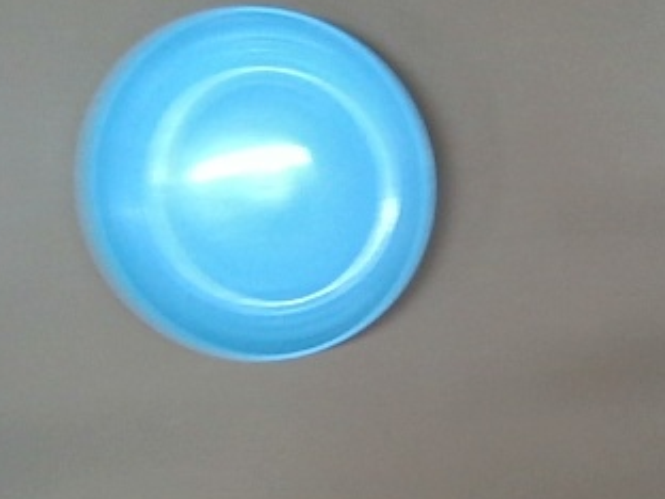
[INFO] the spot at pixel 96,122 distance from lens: 49.8 cm
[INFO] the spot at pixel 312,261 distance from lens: 50.3 cm
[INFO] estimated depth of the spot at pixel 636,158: 47.1 cm
